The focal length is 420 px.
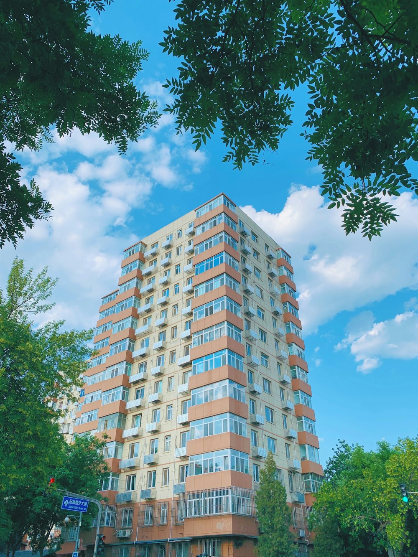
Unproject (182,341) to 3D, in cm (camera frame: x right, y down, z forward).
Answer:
(-213, 516, 3428)

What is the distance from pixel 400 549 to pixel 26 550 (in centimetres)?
3955

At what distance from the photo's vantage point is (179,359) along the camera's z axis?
33.0 m

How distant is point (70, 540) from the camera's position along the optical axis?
105ft

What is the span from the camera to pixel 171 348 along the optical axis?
1378 inches

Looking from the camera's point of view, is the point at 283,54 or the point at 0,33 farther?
the point at 283,54

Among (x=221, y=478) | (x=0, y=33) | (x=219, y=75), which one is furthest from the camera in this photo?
(x=221, y=478)

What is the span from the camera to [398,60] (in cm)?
363

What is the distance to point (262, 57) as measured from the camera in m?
4.44

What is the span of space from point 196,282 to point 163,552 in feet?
61.7

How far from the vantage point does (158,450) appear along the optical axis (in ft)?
102

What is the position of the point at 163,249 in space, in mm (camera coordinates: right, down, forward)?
(-4581, -2886, 42000)

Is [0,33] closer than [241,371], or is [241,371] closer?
[0,33]

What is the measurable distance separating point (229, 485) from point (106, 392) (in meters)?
16.6

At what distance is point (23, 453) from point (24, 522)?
15622 mm

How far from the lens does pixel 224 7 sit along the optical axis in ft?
13.2

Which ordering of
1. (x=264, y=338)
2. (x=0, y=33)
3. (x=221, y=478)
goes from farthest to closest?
(x=264, y=338) > (x=221, y=478) > (x=0, y=33)

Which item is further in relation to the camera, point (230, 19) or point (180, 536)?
point (180, 536)

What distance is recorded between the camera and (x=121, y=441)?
33875 mm

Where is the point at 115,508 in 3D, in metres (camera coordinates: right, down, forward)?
(-6.88, 17.05, 31.06)

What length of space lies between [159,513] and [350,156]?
2985 centimetres

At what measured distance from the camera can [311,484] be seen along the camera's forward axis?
105 feet

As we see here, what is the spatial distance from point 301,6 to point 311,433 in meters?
35.1
